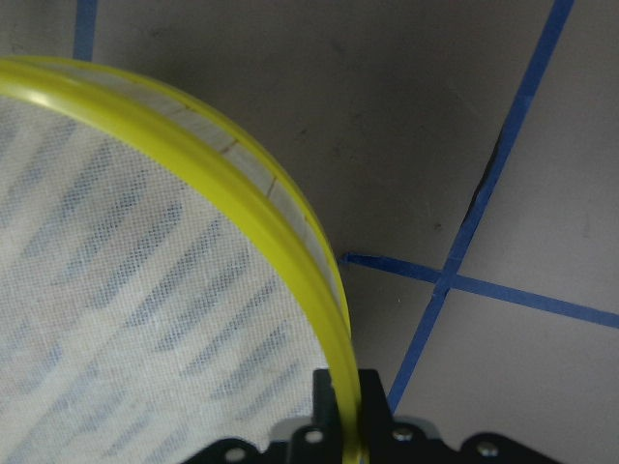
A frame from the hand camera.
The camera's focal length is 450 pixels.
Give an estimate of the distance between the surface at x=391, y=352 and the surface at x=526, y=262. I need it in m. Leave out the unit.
0.107
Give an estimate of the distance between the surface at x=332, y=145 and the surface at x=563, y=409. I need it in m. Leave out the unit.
0.261
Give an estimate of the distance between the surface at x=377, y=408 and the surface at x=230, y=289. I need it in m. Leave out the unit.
0.058
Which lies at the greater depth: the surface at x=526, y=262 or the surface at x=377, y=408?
surface at x=526, y=262
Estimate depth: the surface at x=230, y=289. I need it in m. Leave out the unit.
0.146
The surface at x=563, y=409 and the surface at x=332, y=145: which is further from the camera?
surface at x=563, y=409
